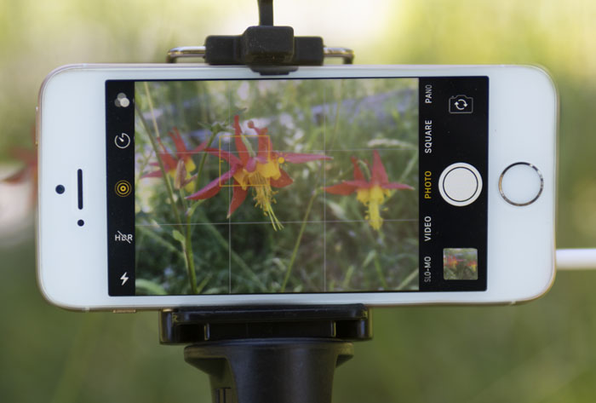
What's the camera depth reading for the white iphone at 297,187? Answer: roughly 20.9 centimetres
the camera and the home button more than 10 centimetres apart? Return a boolean. Answer: true
Please tell me the depth of the spot at pixel 443,8 as seen from the camera. Answer: roughly 27.1 centimetres
Under 40 centimetres from the camera, the spot at pixel 297,178? Return a boolean. Answer: true
